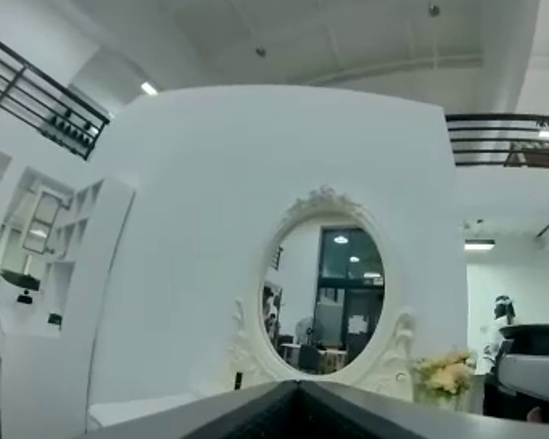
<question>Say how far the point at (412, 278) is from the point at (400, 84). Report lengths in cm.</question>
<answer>516.5 cm</answer>
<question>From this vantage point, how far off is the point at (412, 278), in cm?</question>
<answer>65.7 cm</answer>
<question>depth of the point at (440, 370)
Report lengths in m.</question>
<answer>0.452 m</answer>
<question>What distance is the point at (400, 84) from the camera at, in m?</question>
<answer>4.354 m</answer>
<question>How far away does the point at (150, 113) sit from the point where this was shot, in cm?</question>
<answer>248.0 cm</answer>
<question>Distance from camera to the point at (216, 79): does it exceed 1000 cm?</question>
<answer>no</answer>
